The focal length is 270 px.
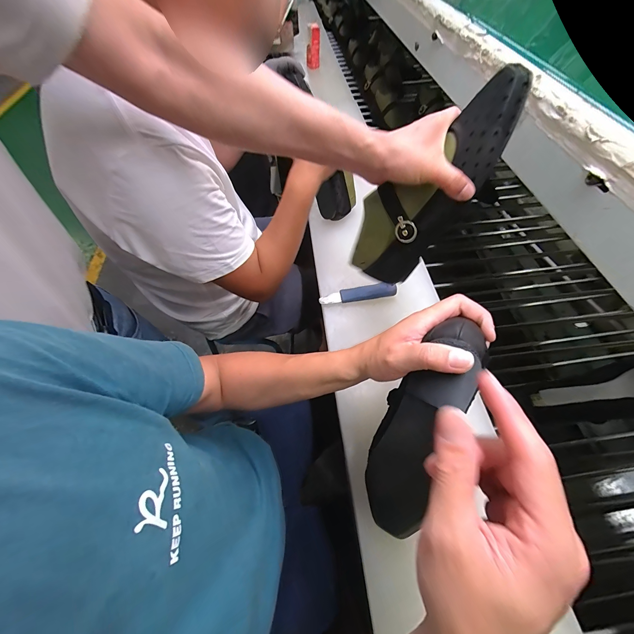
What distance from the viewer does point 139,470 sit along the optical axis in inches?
8.51

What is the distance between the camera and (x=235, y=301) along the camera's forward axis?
0.670 metres

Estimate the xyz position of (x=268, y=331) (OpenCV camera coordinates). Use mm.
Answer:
(-138, 40, 769)

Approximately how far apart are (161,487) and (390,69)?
1.546m

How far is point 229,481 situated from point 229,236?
0.366m

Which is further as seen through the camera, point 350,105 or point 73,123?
point 350,105

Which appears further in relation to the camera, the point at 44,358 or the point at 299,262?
the point at 299,262

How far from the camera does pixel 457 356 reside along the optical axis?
0.781 feet

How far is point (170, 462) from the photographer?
253mm

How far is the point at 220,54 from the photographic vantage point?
0.477m

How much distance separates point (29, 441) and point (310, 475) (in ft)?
2.023

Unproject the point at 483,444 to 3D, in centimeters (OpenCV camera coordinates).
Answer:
(11.4, 8.7, 18.6)

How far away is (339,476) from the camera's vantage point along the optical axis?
0.664m

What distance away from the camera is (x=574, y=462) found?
63.1 centimetres

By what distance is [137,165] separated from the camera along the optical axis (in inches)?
12.82

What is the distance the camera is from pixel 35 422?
0.562 ft

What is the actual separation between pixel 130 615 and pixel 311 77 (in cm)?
159.1

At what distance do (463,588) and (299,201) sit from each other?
516 mm

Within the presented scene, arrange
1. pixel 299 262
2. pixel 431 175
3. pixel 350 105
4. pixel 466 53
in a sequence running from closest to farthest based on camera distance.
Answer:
pixel 431 175, pixel 466 53, pixel 299 262, pixel 350 105

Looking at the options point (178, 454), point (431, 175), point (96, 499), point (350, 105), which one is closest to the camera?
point (96, 499)

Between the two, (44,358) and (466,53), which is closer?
(44,358)

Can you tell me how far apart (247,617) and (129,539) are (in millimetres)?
164

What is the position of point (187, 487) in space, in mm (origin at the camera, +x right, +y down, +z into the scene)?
(-122, 161, 256)
